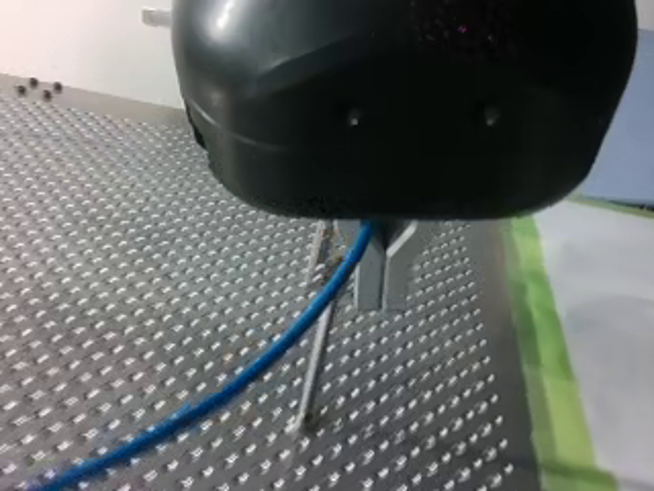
Figure out whether point (187, 440) or point (101, 154) is nearer the camera.
point (187, 440)
Tell me the distance between the camera and point (105, 371). (in cm)
39.5 centimeters
Range to point (246, 440)? (in cm)
36.5 centimeters
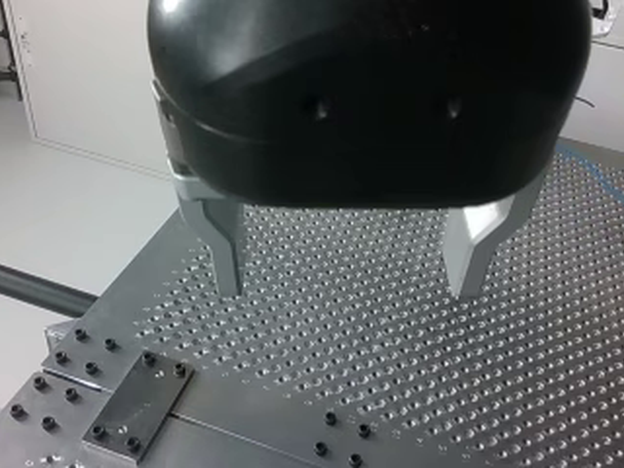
Figure out whether point (457, 365) or point (316, 213) is nearer the camera.
point (457, 365)
Tell me the distance between the camera and point (114, 186). (in cm)
187.3 centimeters
Range to point (45, 238)? (in cm)
164.6 centimeters
